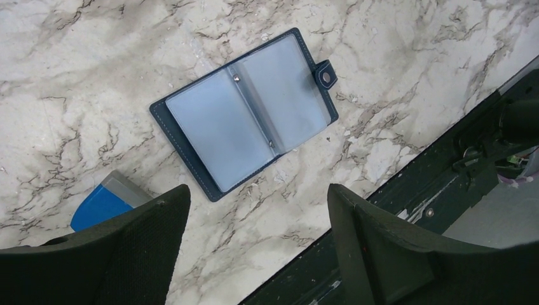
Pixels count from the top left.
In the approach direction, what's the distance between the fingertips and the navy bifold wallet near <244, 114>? About 4.3 in, forward only.
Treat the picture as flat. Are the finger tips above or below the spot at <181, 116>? The finger tips appear below the spot at <181, 116> in the picture.
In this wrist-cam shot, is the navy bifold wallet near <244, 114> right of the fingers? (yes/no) no
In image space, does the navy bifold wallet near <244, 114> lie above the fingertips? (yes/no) Yes.
